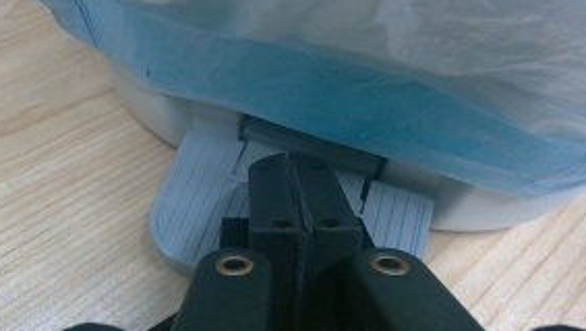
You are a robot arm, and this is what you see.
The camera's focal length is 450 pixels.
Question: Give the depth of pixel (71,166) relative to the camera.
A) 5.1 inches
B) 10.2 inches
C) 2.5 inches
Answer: A) 5.1 inches

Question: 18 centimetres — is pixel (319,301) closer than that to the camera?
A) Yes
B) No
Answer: A) Yes

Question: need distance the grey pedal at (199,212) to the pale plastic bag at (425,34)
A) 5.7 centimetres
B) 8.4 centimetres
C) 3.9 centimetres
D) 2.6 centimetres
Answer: A) 5.7 centimetres

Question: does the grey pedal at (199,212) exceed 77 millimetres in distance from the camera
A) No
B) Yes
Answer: B) Yes

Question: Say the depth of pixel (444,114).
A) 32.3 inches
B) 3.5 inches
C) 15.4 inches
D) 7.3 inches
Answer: B) 3.5 inches

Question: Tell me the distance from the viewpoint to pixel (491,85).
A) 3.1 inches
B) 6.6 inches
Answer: A) 3.1 inches

